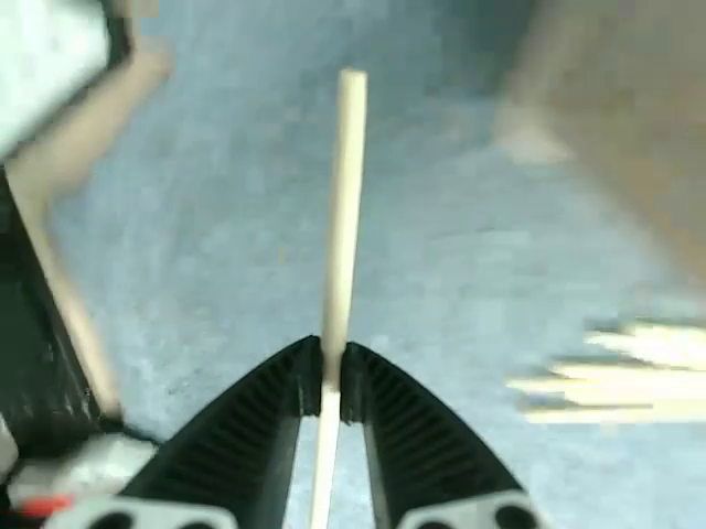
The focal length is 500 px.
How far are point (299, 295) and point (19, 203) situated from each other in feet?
0.324

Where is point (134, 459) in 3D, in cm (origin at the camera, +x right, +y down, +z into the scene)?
(-9.8, 8.2, 21.1)

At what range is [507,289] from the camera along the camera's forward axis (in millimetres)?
199

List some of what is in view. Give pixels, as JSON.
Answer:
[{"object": "single chopstick", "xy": [348, 187]}]

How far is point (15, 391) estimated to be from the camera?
198 mm

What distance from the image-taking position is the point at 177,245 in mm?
177

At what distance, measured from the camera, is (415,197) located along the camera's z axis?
0.577 ft

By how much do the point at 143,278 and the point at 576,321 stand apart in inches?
6.81

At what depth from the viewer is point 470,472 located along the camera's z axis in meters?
0.085

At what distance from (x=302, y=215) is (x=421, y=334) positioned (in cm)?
7.1

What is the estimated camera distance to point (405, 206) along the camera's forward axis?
0.580ft

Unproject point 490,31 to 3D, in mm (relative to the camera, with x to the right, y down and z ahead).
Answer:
(38, -71, 152)

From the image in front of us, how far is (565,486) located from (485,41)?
221 millimetres

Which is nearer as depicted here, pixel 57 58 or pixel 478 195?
pixel 57 58

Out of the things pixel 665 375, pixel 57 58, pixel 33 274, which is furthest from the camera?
pixel 665 375

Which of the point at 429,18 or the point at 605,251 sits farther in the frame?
the point at 605,251

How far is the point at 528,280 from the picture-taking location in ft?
0.649

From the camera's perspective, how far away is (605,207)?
0.611 feet
